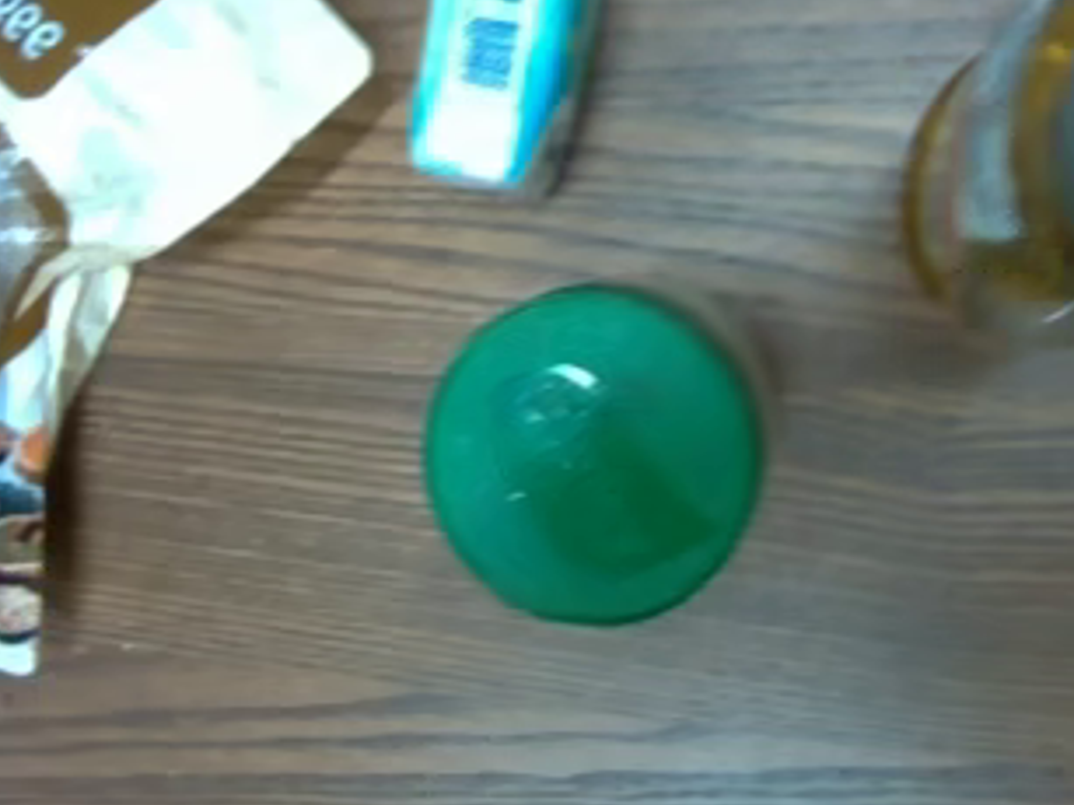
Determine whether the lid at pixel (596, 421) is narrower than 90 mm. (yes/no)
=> yes
